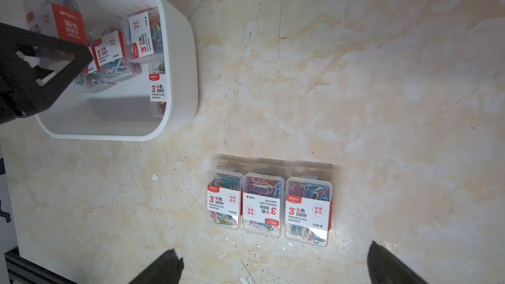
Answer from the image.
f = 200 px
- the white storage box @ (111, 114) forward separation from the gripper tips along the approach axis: 24.2 centimeters.
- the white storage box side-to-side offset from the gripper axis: 26.5 centimeters left.
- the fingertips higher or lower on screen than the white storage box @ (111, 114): Lower.
